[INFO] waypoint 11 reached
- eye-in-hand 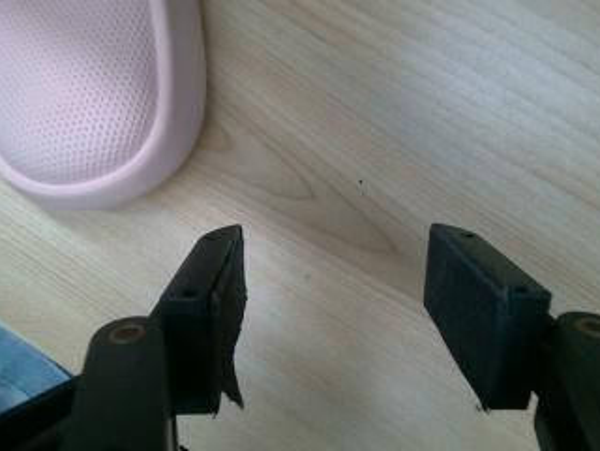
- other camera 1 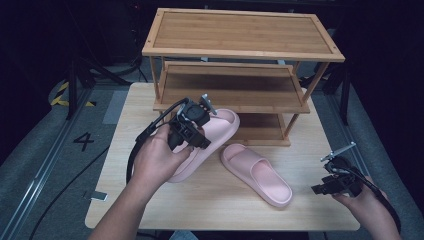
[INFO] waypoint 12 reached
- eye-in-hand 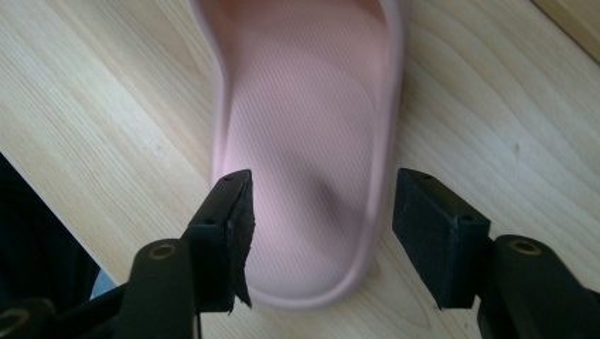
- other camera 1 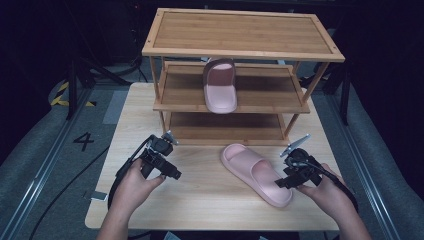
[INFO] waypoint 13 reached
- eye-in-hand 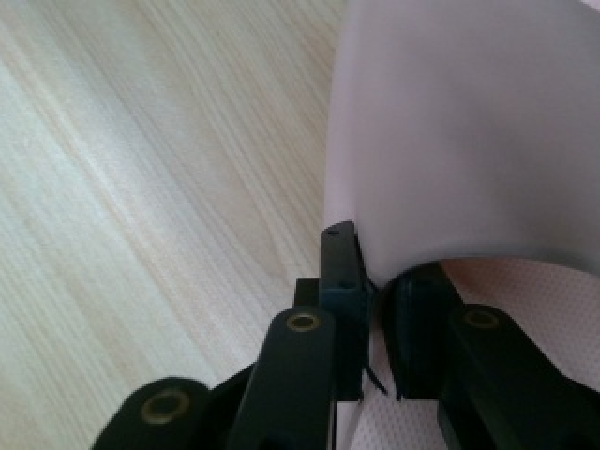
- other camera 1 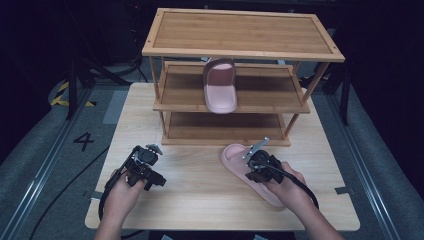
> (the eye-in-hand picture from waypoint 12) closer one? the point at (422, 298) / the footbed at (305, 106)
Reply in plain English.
The nearer one is the footbed at (305, 106).
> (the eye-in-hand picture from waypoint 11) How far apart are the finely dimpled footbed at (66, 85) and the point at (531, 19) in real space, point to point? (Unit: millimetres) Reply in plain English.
Best guess: 171 mm.
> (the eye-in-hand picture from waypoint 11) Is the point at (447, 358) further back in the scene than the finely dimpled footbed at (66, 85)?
yes
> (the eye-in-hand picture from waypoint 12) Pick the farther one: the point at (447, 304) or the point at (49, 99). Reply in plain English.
The point at (49, 99) is further away.
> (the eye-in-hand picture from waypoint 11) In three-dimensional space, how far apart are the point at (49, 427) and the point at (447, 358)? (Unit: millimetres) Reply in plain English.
143 mm or so.
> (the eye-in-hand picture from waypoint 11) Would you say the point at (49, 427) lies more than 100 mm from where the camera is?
no
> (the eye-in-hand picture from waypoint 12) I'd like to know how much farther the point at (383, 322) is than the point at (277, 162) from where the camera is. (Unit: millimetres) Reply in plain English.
Depth difference is 26 mm.
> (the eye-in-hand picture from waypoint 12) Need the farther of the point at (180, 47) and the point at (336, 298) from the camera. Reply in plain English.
The point at (180, 47) is deeper.
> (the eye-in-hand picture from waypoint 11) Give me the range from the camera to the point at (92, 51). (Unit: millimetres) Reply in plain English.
Close to 135 mm.
